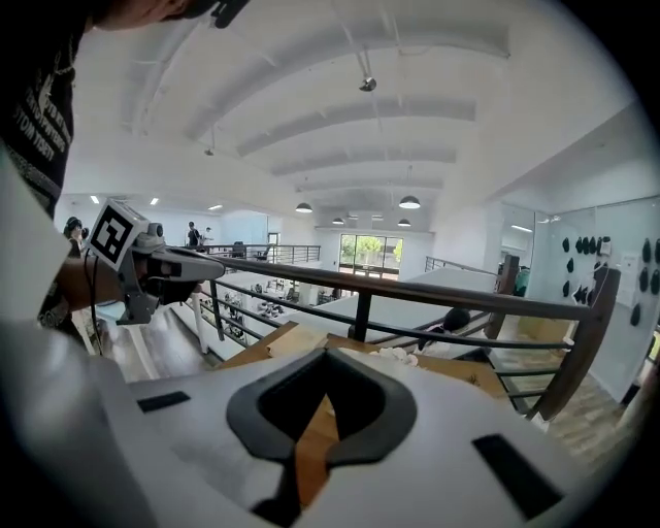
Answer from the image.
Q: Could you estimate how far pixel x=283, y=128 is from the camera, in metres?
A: Close to 2.74 metres.
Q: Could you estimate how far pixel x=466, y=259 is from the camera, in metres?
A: Close to 2.87 metres.
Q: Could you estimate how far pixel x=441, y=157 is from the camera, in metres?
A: Close to 2.91 metres.
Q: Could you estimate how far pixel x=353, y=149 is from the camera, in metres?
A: Close to 3.45 metres.
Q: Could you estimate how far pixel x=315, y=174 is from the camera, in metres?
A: Close to 4.61 metres.
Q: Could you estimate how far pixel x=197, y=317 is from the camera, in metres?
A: Close to 1.18 metres.
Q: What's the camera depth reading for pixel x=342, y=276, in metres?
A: Looks like 0.73 metres.
